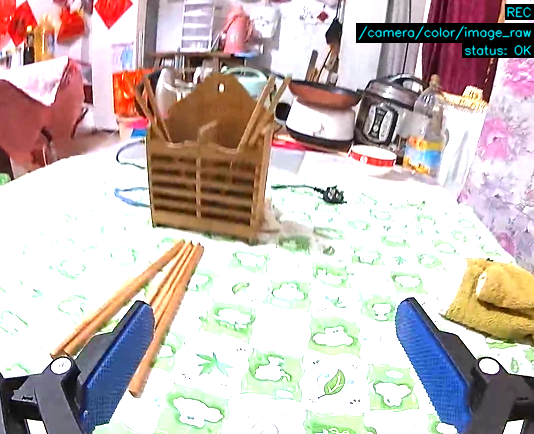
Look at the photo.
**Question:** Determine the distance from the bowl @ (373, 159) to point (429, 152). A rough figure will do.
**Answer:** 17 cm.

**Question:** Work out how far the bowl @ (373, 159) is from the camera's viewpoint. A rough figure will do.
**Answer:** 69 cm.

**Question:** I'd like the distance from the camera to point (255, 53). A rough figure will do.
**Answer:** 203 cm.

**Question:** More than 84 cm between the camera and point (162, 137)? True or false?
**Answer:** False.

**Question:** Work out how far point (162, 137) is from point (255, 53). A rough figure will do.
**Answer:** 204 cm.

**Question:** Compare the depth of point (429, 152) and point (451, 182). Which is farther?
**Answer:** Point (451, 182).

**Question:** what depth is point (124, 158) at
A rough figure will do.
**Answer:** 66 cm.

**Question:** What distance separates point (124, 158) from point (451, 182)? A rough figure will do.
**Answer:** 93 cm.

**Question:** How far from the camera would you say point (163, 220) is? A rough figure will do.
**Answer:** 38 cm.

